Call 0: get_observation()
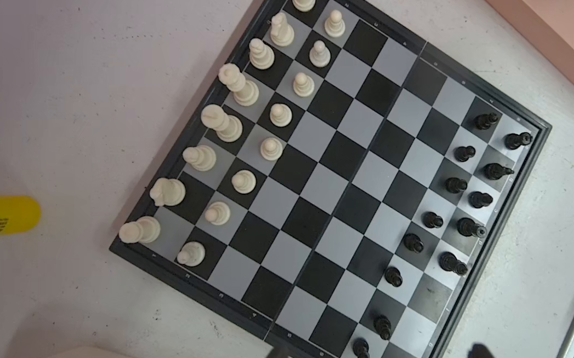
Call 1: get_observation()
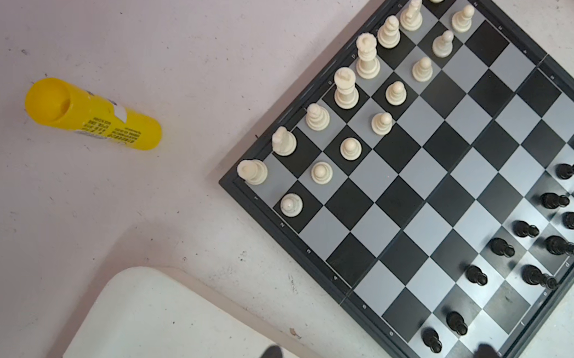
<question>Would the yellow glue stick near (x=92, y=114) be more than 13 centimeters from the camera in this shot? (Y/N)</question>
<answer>Y</answer>
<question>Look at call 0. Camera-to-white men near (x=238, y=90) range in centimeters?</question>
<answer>The white men near (x=238, y=90) sits about 26.4 centimeters away.</answer>
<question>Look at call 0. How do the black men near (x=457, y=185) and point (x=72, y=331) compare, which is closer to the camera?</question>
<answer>The black men near (x=457, y=185) is closest.</answer>
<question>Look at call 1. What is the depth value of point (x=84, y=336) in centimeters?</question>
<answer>That's 29.1 centimeters.</answer>
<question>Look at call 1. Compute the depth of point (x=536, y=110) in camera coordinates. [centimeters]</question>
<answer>Close to 25.4 centimeters.</answer>
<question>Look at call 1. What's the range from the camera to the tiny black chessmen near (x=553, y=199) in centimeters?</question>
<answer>The depth is 24.2 centimeters.</answer>
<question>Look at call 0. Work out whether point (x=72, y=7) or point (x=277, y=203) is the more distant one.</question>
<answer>Point (x=72, y=7) is deeper.</answer>
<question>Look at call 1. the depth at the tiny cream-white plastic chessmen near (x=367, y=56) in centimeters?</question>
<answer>It's about 25.1 centimeters away.</answer>
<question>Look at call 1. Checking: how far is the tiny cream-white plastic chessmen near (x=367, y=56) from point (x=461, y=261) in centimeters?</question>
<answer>Around 16.0 centimeters, point to point.</answer>
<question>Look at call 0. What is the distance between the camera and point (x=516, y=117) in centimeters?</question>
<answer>About 26.7 centimeters.</answer>
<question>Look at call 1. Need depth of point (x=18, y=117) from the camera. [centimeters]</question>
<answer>It's roughly 35.0 centimeters from the lens.</answer>
